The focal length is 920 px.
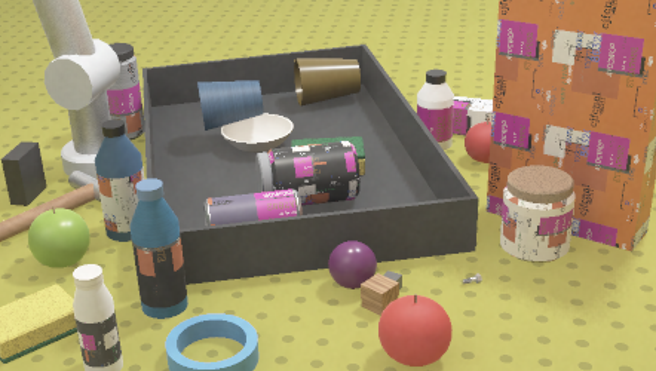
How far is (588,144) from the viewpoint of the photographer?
1.140 metres

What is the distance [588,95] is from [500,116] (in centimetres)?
11.5

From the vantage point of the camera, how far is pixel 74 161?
4.481 feet

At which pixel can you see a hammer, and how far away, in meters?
[8, 227], 1.212 meters

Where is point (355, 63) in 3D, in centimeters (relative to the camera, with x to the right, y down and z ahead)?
(4.5, -20.9, 158.8)

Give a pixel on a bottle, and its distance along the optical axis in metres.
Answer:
[97,324], 0.925 metres

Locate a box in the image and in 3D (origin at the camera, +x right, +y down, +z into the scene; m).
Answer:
[24,172], at (-0.439, -0.019, 1.293)

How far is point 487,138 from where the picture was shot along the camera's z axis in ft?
4.452

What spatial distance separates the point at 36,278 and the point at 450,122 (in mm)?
659

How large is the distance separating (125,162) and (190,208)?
0.494ft

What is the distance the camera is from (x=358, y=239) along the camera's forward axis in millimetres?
1133

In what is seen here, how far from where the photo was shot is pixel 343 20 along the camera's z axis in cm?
204.5

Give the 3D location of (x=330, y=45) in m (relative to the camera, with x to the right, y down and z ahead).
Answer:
(0.003, -0.287, 1.898)

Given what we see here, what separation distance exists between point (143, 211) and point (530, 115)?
49.3 centimetres

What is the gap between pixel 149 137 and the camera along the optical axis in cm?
133.2

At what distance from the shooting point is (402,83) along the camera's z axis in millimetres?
1690

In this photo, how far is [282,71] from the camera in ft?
5.406
